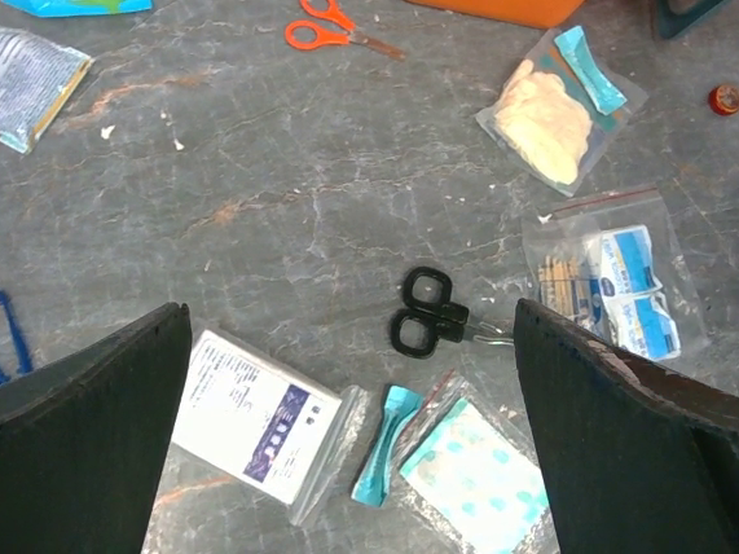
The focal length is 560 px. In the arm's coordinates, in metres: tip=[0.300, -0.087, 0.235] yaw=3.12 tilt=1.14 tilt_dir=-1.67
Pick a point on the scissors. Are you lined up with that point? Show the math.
Scissors: at (441, 315)
Where the gripper would land if lowered vertically: (293, 357)
Gap right in the picture: about 0.099 m
Gap up in the picture: about 0.028 m
Picture right, in the arm's axes = (cos(yaw), sin(yaw)) = (cos(3.12), sin(3.12)) = (-1.000, 0.022)
Picture up, in the arm's axes = (-sin(yaw), cos(yaw)) = (-0.022, -1.000)
Move = gap right * picture right + gap up * picture up = 0.099 * (-1.000, 0.022) + 0.028 * (-0.022, -1.000) = (-0.100, -0.026) m
New position = tip + move = (0.300, -0.087) + (-0.100, -0.026) = (0.200, -0.113) m
Distance to move = sqrt((-0.100)^2 + (-0.026)^2) = 0.103 m
Lined up (within 0.02 m)? 0.103 >= 0.02, so no
